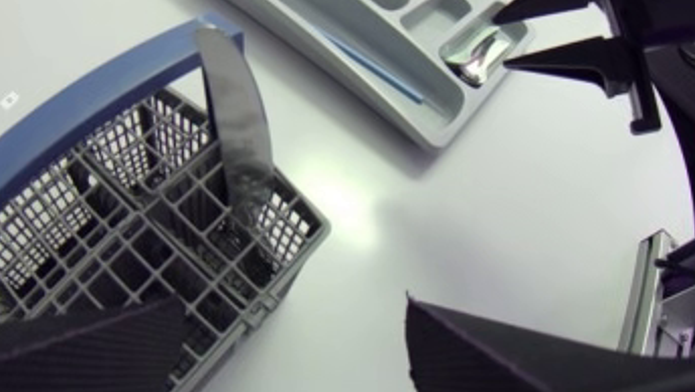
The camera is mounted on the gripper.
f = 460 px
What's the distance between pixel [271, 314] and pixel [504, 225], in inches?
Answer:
about 9.0 inches
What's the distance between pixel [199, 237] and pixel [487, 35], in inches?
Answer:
about 18.4 inches
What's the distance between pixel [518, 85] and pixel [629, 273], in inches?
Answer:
about 10.0 inches
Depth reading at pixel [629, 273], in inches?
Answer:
about 16.9 inches
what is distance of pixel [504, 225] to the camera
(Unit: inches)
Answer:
about 16.2 inches
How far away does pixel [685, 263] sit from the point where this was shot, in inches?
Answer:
about 14.5 inches
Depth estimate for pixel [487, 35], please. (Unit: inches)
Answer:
about 21.1 inches
